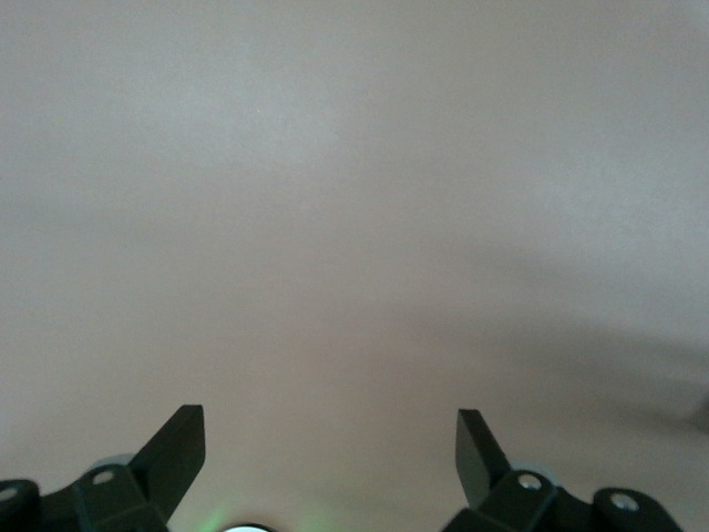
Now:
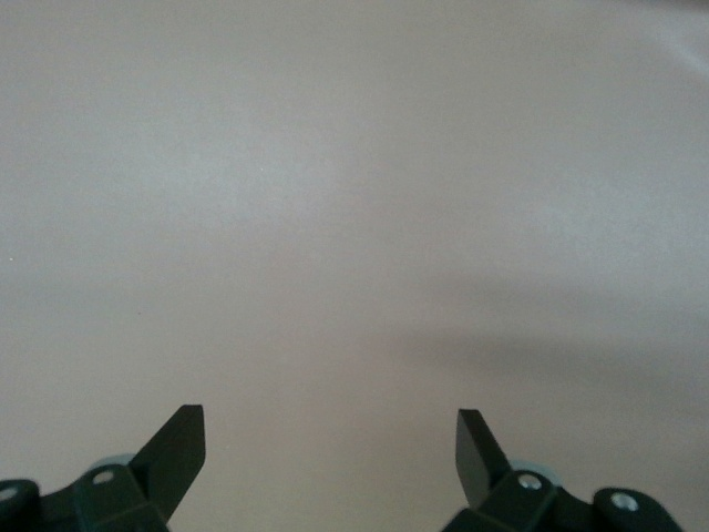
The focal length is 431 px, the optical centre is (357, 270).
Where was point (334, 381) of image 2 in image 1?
[312, 334]
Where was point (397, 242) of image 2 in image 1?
[390, 201]
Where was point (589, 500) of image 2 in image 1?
on the gripper
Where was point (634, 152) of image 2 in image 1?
[648, 134]
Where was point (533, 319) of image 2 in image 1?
[517, 295]
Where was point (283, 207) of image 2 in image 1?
[277, 153]
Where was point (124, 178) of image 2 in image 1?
[116, 105]
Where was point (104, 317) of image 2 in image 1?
[90, 246]
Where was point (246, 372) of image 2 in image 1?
[227, 315]
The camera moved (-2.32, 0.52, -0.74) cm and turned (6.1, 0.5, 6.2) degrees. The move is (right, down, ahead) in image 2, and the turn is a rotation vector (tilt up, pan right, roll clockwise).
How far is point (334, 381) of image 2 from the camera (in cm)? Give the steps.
Same point in image 1: (312, 334)
Lens distortion: small
Corrected for the turn = (312, 334) rotated by (-6.1, -0.5, -6.2) degrees = (317, 387)
Parallax in x = 317 - 334 = -17 px
Pixels from centre = 317 - 357 = -40 px
Depth = (focal length · move right - pixels from centre · move ahead) / parallax = (431 · (-2.32) - (-40) · (-0.74)) / (-17) = (-999.92 - 29.6) / (-17) = -1029.52 / (-17) = 60.6 cm
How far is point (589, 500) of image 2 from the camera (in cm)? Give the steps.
Same point in image 1: it moves with the camera, so can't triangulate
Depth ≈ 60.9 cm
